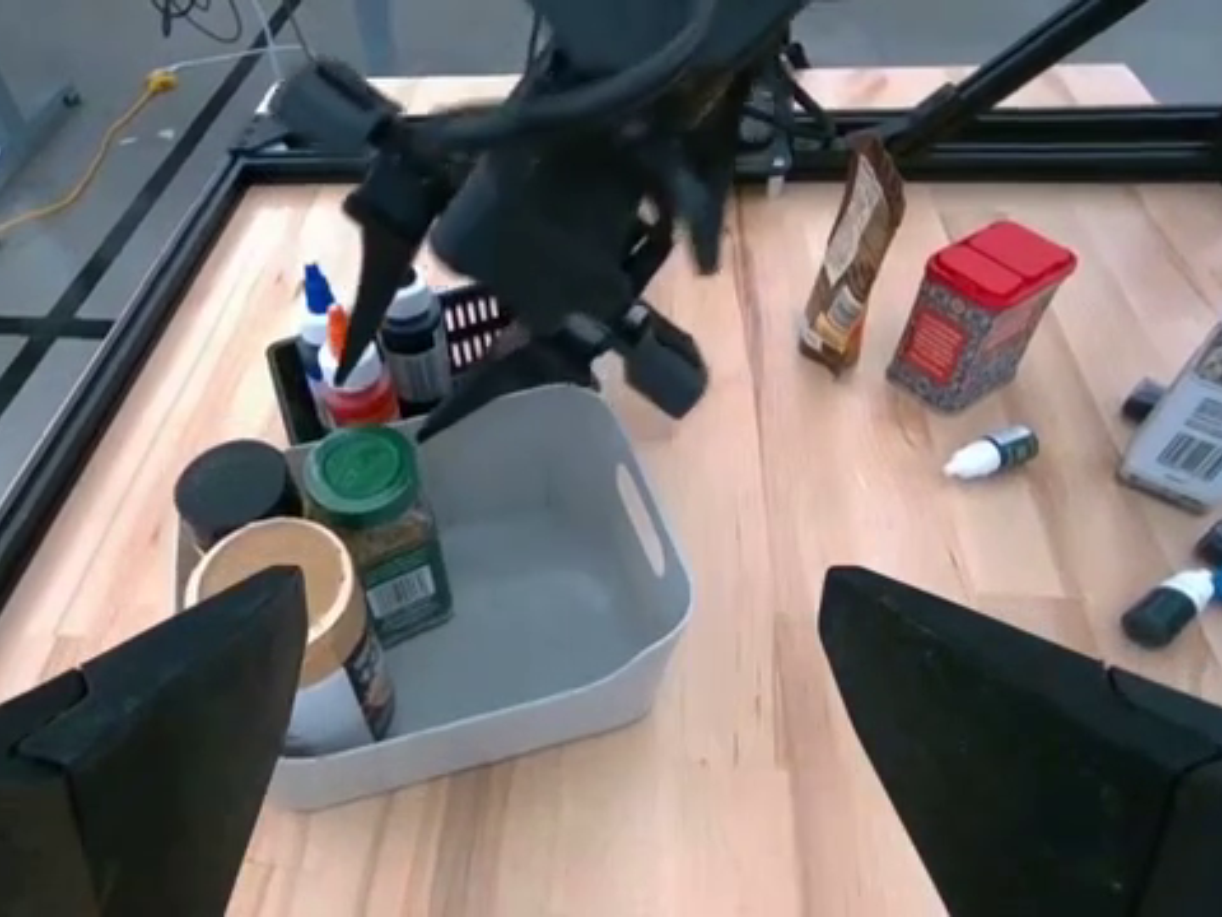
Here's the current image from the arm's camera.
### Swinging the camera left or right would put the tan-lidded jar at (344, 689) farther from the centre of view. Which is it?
right

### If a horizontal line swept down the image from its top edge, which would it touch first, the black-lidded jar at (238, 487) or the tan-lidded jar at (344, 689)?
the black-lidded jar

